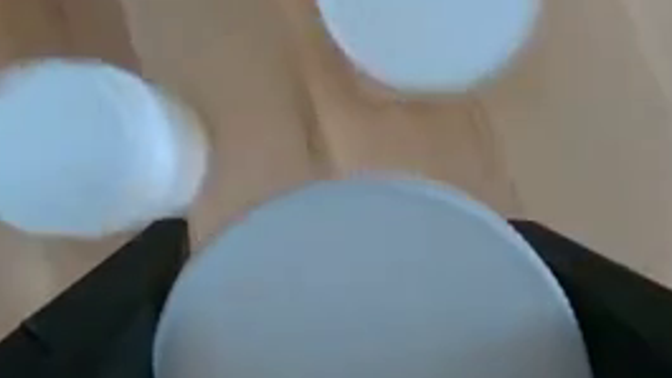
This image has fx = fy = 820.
<question>distance camera the white-capped pill bottle at pixel column 368, row 364
Answer in a sentence.</question>
<answer>From where the picture was taken, the white-capped pill bottle at pixel column 368, row 364 is about 8.3cm away.</answer>
<question>What's the distance from my viewpoint to the surface at column 391, row 57? Answer in a sentence.</question>
<answer>The scene depth at the surface at column 391, row 57 is 16.2cm.</answer>
<question>Would you say the surface at column 57, row 41 lies more than 10cm from where the camera is?</question>
<answer>yes</answer>
<question>If I'm looking through this camera, how far away is the surface at column 574, row 257? Answer in a sentence.</question>
<answer>The surface at column 574, row 257 is at a depth of 9.5cm.</answer>
<question>Report the point-to-point distance between the white-capped pill bottle at pixel column 368, row 364 and the surface at column 642, row 310. Answer in a sentence.</question>
<answer>The estimated distance from the surface at column 642, row 310 to the white-capped pill bottle at pixel column 368, row 364 is 2.6cm.</answer>
<question>camera to the surface at column 191, row 318 distance pls
Answer in a sentence.</question>
<answer>The surface at column 191, row 318 lies at roughly 8.3cm from the camera.</answer>
